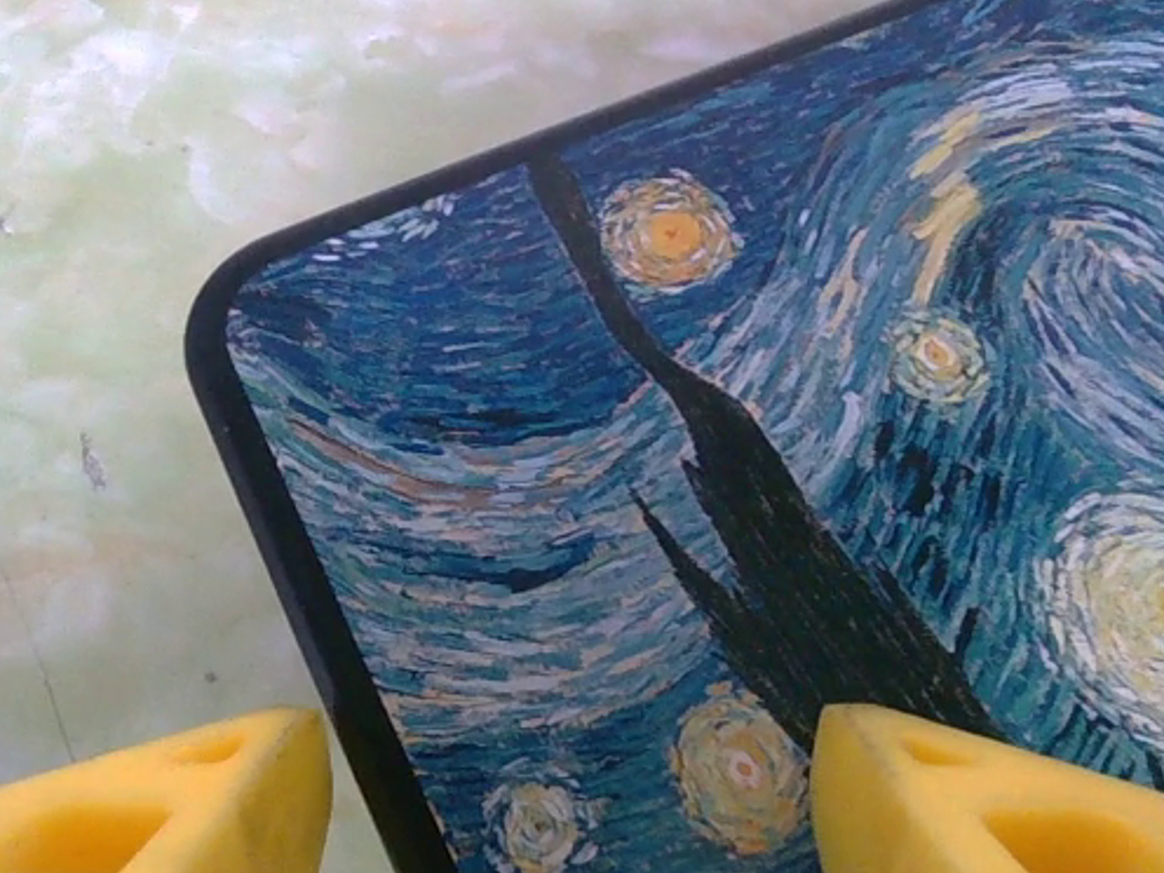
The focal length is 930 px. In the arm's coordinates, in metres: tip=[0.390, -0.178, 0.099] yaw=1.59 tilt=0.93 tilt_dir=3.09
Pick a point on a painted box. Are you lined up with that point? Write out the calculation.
Painted box: at (864, 435)
Going straight down, the gripper lands at: (565, 699)
Error right in the picture ≈ 0.036 m
Error up in the picture ≈ 0.031 m
Picture right, in the arm's axes = (cos(yaw), sin(yaw)) = (cos(1.59), sin(1.59)) = (-0.019, 1.000)
Picture up, in the arm's axes = (-sin(yaw), cos(yaw)) = (-1.000, -0.019)
Move = error right * picture right + error up * picture up = 0.036 * (-0.019, 1.000) + 0.031 * (-1.000, -0.019) = (-0.032, 0.035) m
Goal = tip + move = (0.390, -0.178) + (-0.032, 0.035) = (0.358, -0.143) m
Distance to move = sqrt((-0.032)^2 + 0.035^2) = 0.047 m
Lined up (within 0.02 m)? 0.047 >= 0.02, so no
